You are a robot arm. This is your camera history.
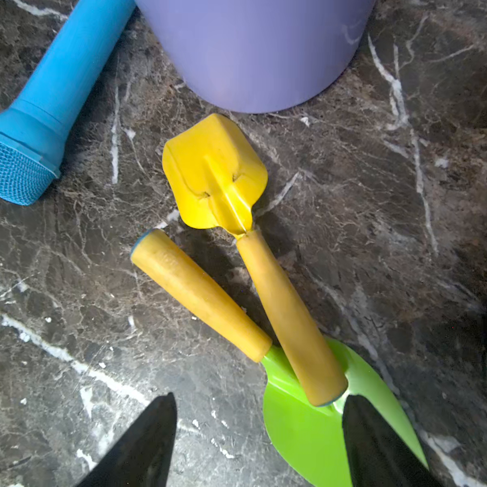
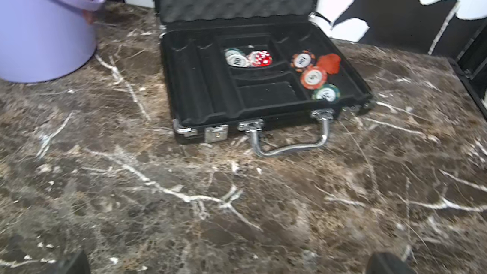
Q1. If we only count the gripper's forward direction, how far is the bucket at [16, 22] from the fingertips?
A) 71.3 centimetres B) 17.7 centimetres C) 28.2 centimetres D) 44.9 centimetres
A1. C

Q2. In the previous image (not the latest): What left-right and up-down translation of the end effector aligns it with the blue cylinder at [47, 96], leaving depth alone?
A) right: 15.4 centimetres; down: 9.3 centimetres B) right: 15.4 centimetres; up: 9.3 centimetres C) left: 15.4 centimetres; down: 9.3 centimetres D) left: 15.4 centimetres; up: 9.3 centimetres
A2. D

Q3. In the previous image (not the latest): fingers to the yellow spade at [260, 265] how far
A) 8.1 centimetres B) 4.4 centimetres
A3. A

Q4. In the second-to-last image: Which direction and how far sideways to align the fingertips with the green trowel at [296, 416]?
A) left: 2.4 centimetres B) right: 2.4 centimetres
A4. B

